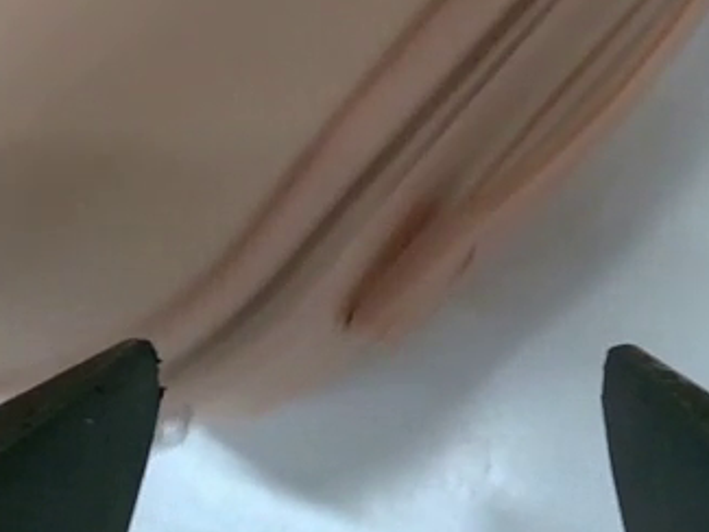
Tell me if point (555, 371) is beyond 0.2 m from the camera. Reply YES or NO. YES
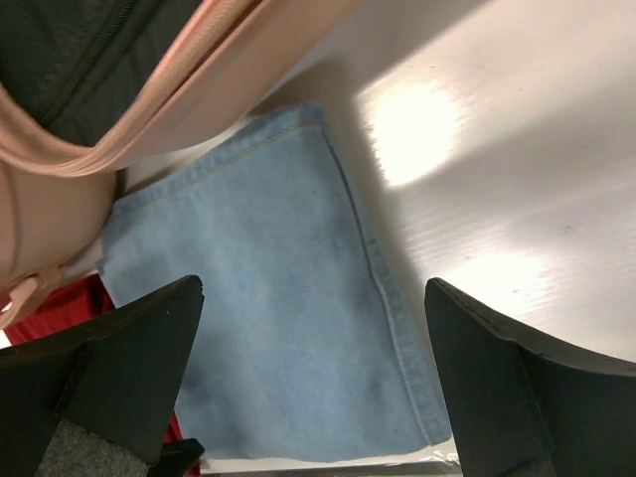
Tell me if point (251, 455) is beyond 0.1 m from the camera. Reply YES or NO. YES
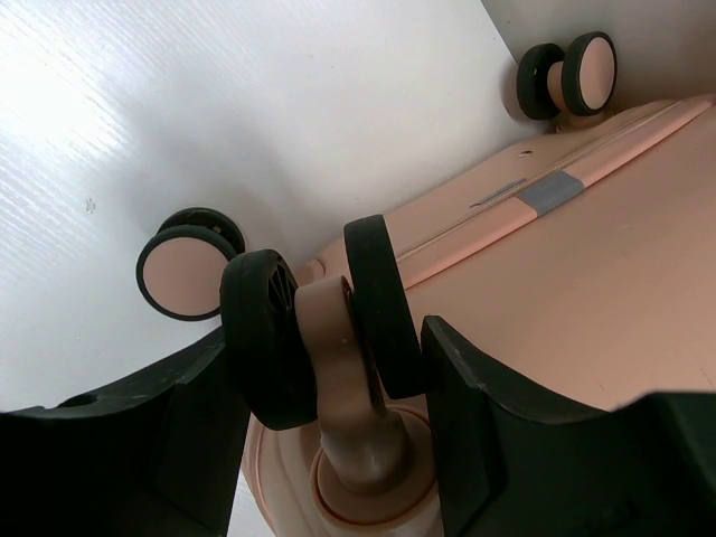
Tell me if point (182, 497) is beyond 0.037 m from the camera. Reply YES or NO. YES
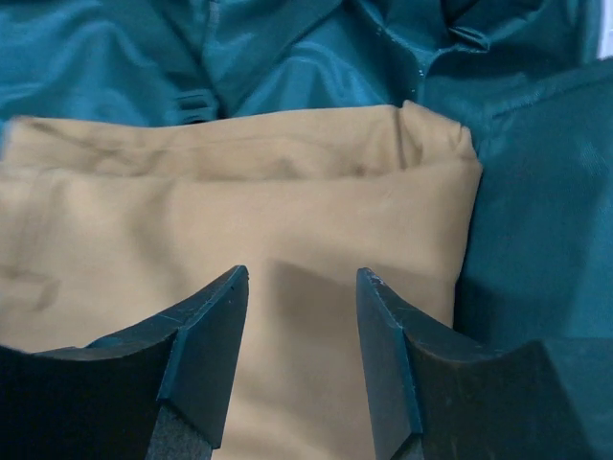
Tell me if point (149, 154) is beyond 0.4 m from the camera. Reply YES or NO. NO
